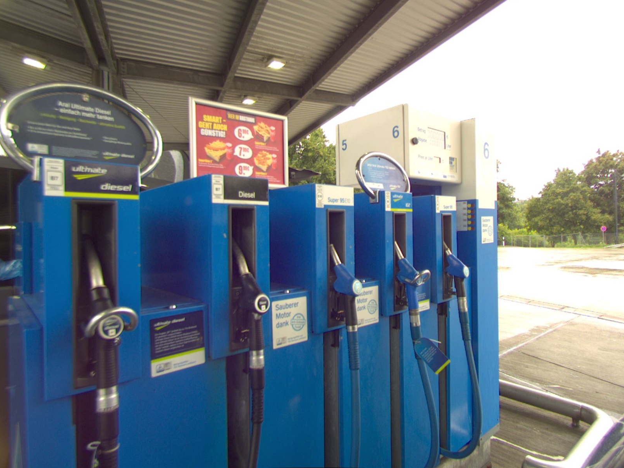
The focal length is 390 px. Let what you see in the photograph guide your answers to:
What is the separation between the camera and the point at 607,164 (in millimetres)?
48592

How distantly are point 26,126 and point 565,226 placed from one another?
184ft

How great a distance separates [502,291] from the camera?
9.42 metres

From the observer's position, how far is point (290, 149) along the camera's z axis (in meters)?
1.58

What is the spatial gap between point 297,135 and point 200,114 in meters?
0.42

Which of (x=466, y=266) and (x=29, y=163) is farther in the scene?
(x=466, y=266)

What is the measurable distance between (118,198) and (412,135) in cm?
128

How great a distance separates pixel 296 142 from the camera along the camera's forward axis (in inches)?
65.7

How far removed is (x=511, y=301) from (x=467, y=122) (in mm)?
7381

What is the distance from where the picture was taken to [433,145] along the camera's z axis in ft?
6.89

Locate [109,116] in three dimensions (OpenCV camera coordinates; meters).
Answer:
(-0.54, -0.30, 1.03)

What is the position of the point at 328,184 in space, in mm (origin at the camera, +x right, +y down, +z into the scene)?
(68, -195, 1567)

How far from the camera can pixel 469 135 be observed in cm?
220

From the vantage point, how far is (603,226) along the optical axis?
47.6m

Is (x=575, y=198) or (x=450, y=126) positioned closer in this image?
(x=450, y=126)

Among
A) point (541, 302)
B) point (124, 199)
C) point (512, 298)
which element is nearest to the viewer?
point (124, 199)

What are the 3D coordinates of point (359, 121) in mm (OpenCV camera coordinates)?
(261, -591, 2107)

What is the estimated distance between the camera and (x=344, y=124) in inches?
86.0

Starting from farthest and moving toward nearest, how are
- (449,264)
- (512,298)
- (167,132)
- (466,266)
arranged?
(449,264) > (466,266) > (512,298) > (167,132)

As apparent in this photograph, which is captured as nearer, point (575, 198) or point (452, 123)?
point (452, 123)

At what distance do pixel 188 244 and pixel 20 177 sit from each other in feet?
2.82

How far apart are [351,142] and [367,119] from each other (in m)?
0.17

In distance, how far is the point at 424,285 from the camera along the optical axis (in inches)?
420
